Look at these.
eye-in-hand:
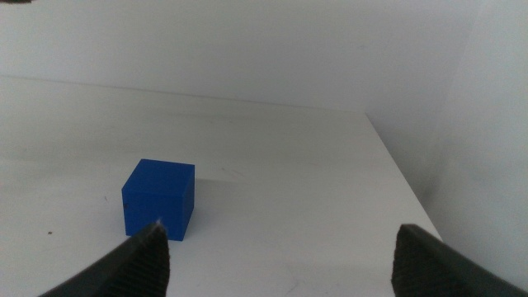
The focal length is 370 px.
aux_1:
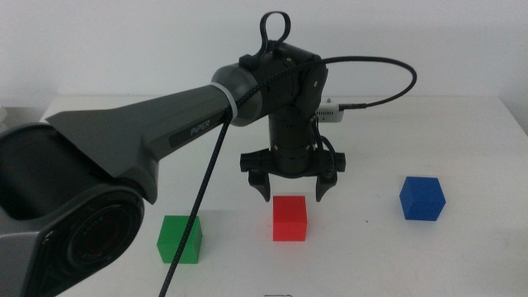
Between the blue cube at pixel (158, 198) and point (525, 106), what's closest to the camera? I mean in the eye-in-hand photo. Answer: the blue cube at pixel (158, 198)
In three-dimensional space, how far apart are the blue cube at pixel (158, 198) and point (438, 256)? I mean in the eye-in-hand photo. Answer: 25.8 cm
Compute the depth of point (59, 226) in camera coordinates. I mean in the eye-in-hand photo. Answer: 33.7 cm
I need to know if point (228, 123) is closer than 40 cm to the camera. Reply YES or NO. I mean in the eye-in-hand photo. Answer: NO
